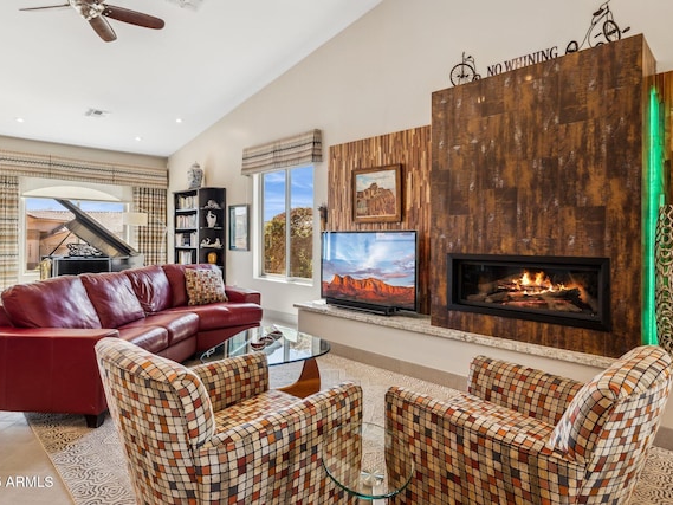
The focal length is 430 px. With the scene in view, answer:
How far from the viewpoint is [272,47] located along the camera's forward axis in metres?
5.19

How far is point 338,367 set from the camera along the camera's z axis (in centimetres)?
398

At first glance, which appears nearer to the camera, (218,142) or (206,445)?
(206,445)

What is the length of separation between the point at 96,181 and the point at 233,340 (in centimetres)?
602

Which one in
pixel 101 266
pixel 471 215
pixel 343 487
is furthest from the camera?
pixel 101 266

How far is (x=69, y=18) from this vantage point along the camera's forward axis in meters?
4.28

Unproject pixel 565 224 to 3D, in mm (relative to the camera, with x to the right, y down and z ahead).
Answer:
(1561, -193, 2866)

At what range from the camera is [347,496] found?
1.69 meters

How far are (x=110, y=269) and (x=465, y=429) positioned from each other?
5869 millimetres

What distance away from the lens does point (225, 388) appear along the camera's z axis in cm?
204

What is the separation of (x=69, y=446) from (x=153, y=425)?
163 centimetres

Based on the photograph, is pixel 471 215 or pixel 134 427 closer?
pixel 134 427

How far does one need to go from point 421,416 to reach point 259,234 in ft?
17.3

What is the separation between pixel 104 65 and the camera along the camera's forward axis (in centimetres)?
513

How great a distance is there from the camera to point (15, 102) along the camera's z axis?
5.80 metres

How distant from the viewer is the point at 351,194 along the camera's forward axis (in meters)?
4.84

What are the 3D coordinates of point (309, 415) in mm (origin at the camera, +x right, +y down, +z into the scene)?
(-96, 581, 1522)

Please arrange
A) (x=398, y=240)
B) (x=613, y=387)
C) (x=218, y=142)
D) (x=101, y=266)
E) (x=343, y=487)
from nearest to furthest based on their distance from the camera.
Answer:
(x=613, y=387), (x=343, y=487), (x=398, y=240), (x=101, y=266), (x=218, y=142)

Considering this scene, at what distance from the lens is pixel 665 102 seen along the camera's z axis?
278 centimetres

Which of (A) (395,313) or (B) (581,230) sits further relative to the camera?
(A) (395,313)

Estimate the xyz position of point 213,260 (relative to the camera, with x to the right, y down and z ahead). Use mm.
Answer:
(-2025, 136, 7094)

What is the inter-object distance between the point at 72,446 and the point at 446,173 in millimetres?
3162

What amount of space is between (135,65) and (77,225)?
8.09 ft
